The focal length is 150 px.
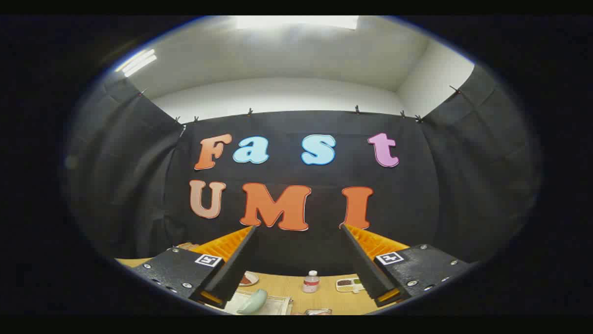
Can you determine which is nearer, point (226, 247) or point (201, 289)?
point (201, 289)

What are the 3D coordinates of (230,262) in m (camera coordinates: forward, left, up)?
(0.074, 0.041, -0.058)

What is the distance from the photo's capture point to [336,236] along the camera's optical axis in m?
0.655

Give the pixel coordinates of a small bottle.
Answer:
(310, 281)

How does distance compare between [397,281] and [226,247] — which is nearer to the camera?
[397,281]

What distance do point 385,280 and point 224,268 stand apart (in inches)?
3.64

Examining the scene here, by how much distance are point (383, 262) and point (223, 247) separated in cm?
11.0

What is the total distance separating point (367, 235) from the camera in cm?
10.8

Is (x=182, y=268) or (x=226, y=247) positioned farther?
(x=226, y=247)

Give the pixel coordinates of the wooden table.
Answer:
(329, 297)

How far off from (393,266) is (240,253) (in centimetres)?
10.0

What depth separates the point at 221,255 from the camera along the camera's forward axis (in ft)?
0.266

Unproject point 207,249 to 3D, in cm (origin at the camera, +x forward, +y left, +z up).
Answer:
(8.5, 6.6, -5.9)

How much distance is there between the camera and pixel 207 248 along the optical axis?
8.7cm

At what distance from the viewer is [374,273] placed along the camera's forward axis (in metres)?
0.060

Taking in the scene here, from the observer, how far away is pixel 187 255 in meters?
0.065

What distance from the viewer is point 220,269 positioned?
0.217 feet

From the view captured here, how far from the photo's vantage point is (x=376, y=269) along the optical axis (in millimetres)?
63

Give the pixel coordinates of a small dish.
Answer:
(249, 277)

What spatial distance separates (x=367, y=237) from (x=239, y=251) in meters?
0.101
